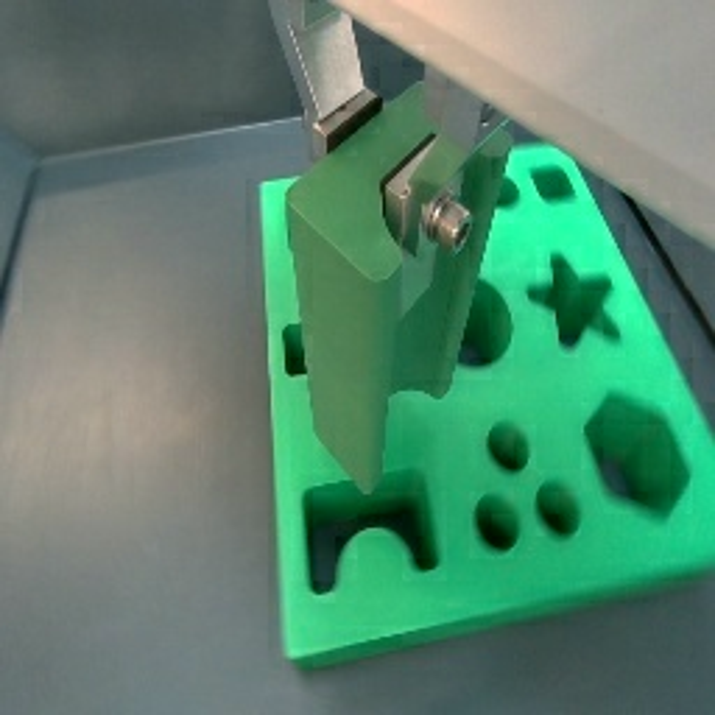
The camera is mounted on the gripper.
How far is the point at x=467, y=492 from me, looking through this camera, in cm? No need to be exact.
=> 21 cm
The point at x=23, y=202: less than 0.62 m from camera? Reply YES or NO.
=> YES
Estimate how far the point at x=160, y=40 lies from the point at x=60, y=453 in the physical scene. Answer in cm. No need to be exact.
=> 26 cm
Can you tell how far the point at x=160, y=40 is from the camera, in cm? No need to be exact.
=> 36 cm
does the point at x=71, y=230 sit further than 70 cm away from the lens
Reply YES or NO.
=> NO
